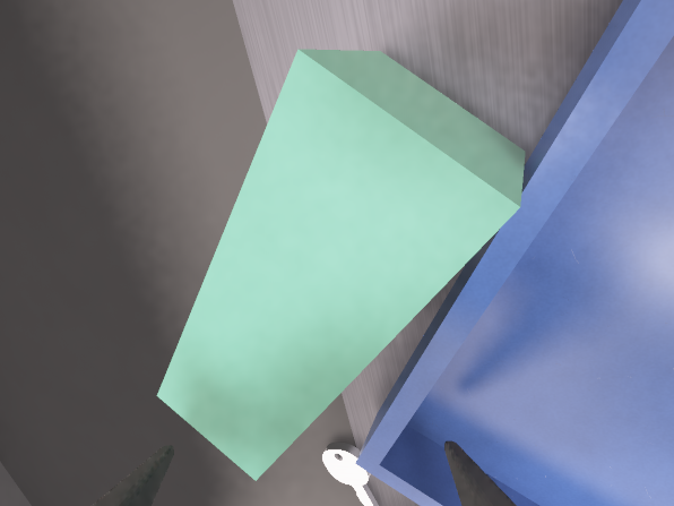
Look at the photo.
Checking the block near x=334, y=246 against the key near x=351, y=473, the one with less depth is the block.
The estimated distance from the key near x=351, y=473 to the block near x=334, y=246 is 13cm.
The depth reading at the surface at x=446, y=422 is 13cm.
